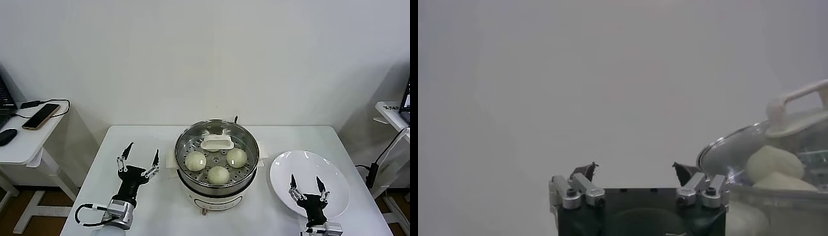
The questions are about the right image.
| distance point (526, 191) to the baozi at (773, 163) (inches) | 21.6 |
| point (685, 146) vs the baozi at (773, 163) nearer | baozi at (773, 163) |
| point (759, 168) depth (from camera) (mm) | 340 |
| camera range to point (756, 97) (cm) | 61.2 |
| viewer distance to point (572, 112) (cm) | 54.6 |
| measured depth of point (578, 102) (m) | 0.545 |
